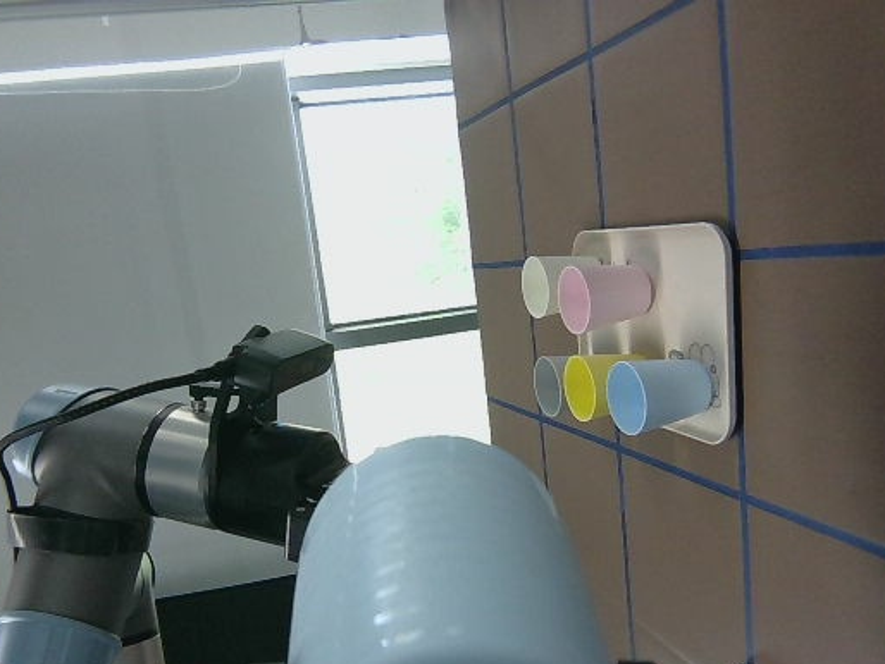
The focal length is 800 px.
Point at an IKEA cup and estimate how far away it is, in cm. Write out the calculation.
Position in the image: (584, 370)
Edges: (603, 355), (603, 415)
Apparent size = 415 - 355 = 60 px
Actual size ≈ 6.8 cm
Depth = focal length * actual size / apparent size = 800 * 6.8 / 60 = 90.7 cm
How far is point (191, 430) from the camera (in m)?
0.466
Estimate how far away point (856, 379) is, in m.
0.625
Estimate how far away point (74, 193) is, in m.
2.295
